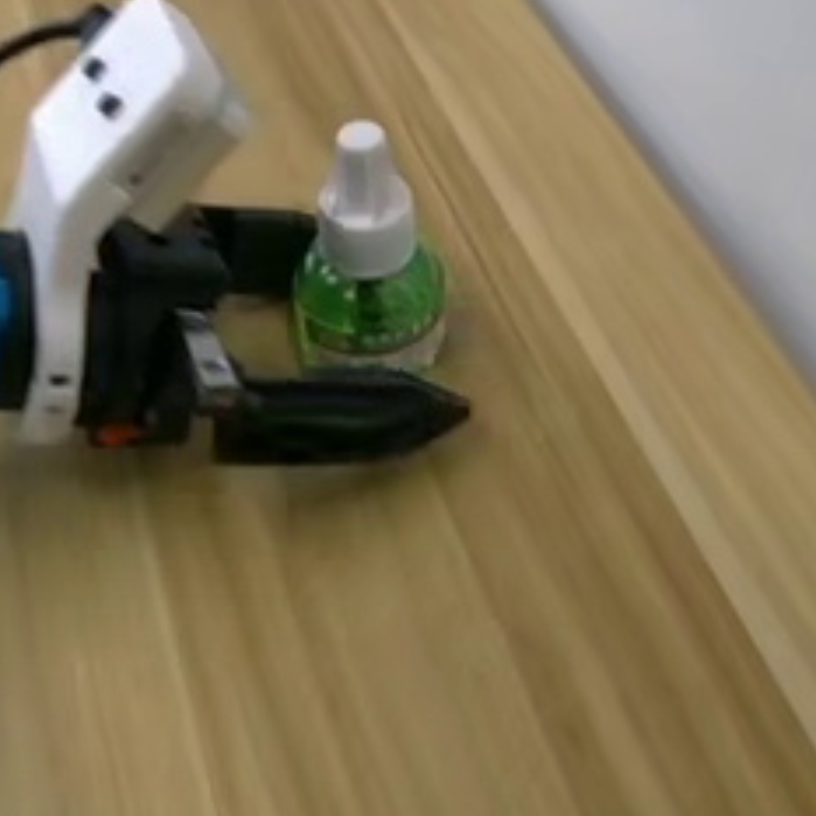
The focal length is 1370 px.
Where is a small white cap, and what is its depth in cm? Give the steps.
Pixel: (369, 232)
Edges: (367, 124), (367, 278)
Size in the image = 278 - 124 = 154 px
Physical size: about 4.4 cm
Depth = focal length * physical size / size in the image = 1370 * 4.4 / 154 = 39.1 cm
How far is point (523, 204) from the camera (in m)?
0.460
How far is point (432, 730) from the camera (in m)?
0.325
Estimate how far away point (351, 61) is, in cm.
53.1
